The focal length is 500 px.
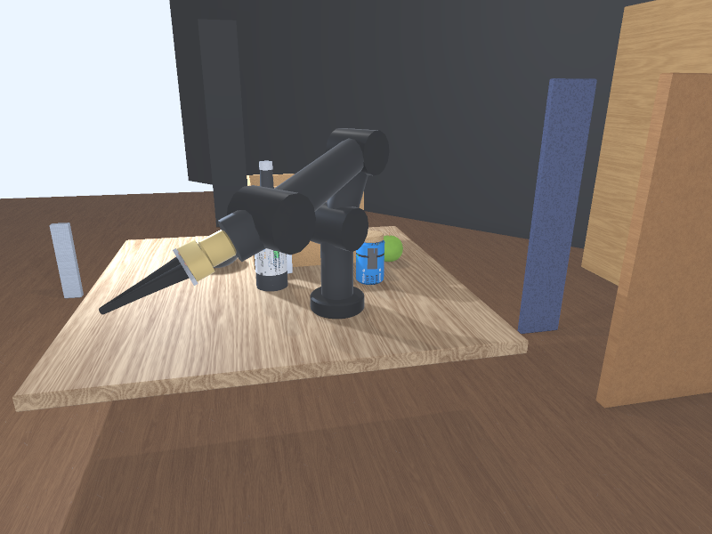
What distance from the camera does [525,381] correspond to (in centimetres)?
200.0

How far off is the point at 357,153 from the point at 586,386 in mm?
1518

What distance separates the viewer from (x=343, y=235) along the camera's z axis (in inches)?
38.85

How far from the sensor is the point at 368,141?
986mm

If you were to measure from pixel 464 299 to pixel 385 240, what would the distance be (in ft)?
1.017

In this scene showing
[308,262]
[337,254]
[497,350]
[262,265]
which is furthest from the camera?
[308,262]

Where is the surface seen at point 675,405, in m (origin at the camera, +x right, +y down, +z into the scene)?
(1.185, 0.514, 1.853)

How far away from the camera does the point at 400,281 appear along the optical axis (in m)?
1.259

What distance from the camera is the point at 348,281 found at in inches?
41.62

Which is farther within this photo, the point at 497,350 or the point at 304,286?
the point at 304,286

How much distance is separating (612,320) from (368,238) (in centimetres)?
106.9

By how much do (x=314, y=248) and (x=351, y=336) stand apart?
0.434 m

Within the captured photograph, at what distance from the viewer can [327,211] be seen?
100.9cm

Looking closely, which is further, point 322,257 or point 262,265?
point 262,265

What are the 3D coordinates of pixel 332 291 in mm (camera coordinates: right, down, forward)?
(-50, 52, 1054)

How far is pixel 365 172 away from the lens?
3.318ft

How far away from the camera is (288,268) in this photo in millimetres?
1303

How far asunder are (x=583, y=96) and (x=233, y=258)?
5.265 ft

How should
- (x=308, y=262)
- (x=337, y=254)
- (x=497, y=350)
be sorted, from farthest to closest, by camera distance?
1. (x=308, y=262)
2. (x=337, y=254)
3. (x=497, y=350)

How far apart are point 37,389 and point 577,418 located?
1.657m

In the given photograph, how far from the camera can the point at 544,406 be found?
6.046 feet

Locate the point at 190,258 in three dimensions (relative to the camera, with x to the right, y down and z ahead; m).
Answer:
(-0.231, -0.012, 0.693)
